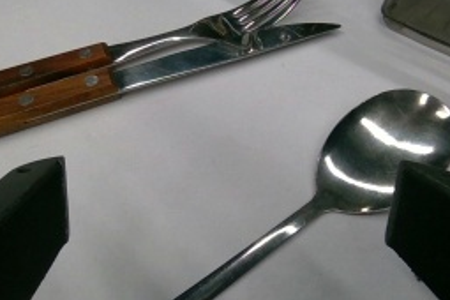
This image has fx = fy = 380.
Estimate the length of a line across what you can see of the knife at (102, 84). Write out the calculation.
Real size ≈ 1.4 cm
Edge pixels: (98, 69), (107, 101)
Size in pixels = √((107 - 98)² + (101 - 69)²) = 33 px
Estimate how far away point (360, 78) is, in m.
0.162
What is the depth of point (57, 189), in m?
0.079
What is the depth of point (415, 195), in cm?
8.3
